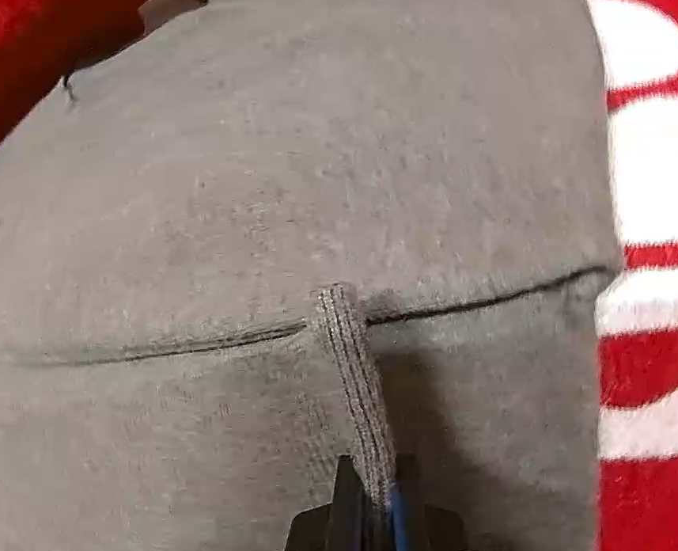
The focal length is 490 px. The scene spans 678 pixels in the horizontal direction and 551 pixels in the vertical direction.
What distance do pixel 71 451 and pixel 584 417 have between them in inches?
7.99

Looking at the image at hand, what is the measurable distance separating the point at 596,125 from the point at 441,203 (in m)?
0.062

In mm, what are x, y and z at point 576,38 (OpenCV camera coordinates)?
(87, -95, 156)

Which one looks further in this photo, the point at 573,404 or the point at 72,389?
the point at 72,389

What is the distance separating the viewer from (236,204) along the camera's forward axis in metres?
0.176

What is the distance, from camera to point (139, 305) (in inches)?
6.92

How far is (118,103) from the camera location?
0.247 metres

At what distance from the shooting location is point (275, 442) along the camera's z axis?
14.7cm

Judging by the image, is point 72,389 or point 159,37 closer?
point 72,389

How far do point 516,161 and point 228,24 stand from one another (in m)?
0.175

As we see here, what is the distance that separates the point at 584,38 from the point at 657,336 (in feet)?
0.378

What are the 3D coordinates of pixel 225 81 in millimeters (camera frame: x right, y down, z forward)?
(-53, -90, 209)

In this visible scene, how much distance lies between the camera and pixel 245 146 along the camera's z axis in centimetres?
18.5

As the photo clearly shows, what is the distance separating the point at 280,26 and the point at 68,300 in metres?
0.158

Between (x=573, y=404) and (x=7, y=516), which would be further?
(x=7, y=516)

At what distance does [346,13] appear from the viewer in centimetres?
19.7

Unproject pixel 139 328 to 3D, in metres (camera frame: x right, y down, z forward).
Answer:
(-0.075, 0.018, 0.172)

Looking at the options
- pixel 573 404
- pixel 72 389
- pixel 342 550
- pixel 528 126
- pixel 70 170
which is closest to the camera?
pixel 342 550

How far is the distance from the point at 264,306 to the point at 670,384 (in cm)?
12.9

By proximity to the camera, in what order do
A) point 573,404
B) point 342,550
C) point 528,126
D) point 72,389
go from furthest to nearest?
1. point 72,389
2. point 528,126
3. point 573,404
4. point 342,550

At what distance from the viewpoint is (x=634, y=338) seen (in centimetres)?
12.5

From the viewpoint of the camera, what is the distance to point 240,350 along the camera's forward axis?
162 mm

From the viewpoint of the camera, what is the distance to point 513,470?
0.120 meters
